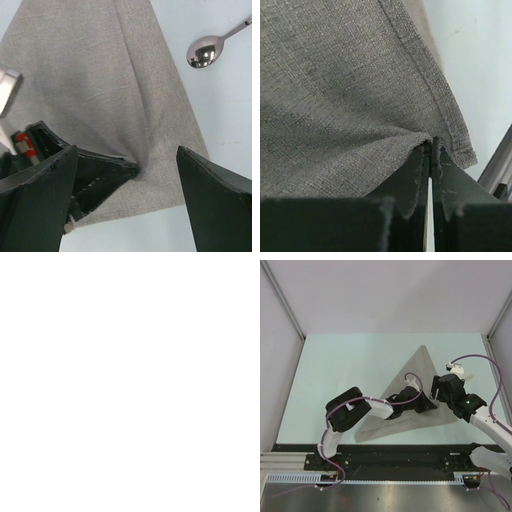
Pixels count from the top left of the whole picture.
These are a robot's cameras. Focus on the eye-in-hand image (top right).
A string stretched from the napkin at (335, 72) to the spot at (506, 154) would measure 345 mm.
Of the spot at (380, 72) and the spot at (453, 25), the one sitting further away is the spot at (453, 25).
From the viewpoint of this photo, the napkin at (335, 72) is 142 mm away.
Comparing the spot at (303, 44) with the spot at (506, 154), the nearer to the camera is the spot at (303, 44).
